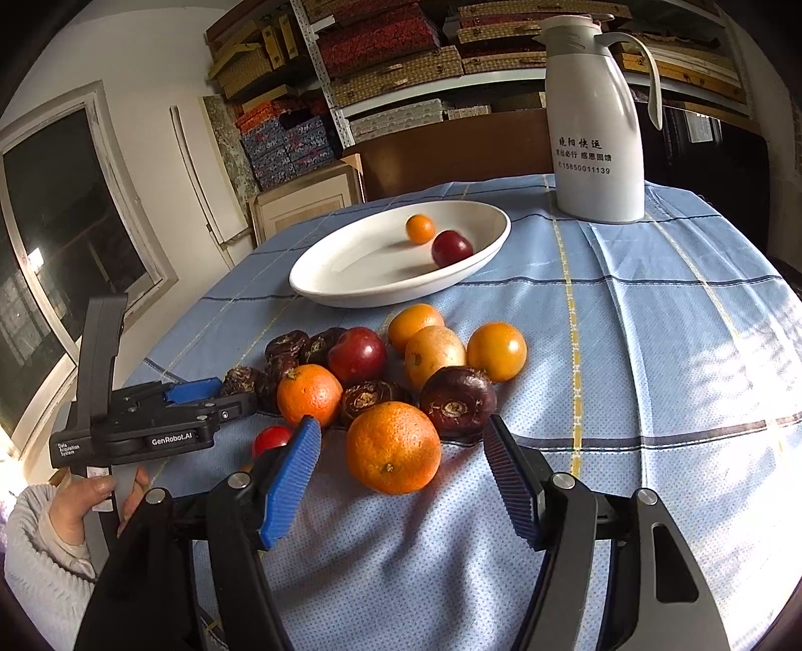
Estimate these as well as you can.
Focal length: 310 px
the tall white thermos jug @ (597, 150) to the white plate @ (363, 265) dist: 13.2 inches.
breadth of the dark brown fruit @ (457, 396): 1.6 inches.
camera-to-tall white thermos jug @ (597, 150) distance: 10.5 inches.
